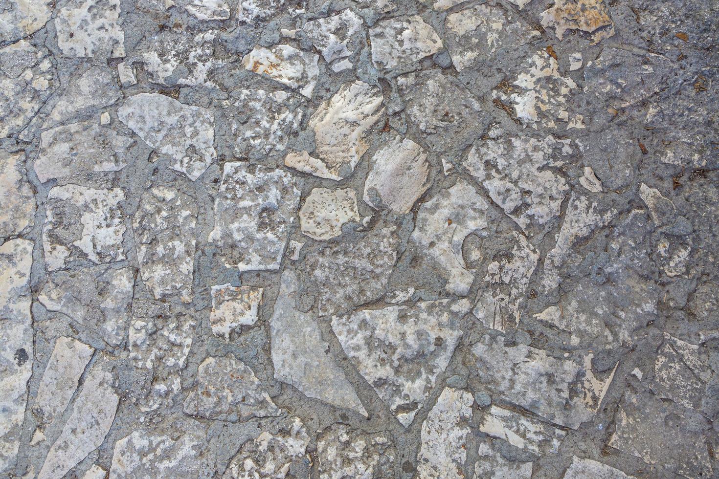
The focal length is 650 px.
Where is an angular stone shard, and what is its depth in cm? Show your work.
Position in the image: (305, 353)
Opposite edges: (281, 278), (363, 414)
Apparent size = sqrt((363 - 281)^2 + (414 - 278)^2) = 159 px
True size ≈ 27.0 cm
Depth = focal length * true size / apparent size = 650 * 27.0 / 159 = 110.4 cm
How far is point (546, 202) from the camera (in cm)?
107.4
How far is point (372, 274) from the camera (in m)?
1.104
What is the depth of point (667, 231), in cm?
105.0
